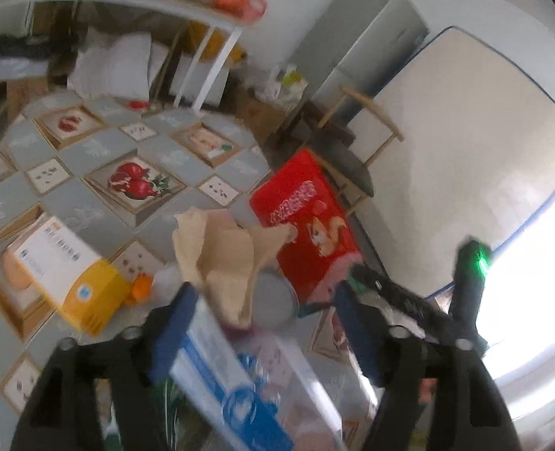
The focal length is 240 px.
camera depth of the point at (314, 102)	1.68 m
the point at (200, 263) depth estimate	0.21 m
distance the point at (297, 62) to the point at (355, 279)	2.14 m
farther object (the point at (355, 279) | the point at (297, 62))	the point at (297, 62)
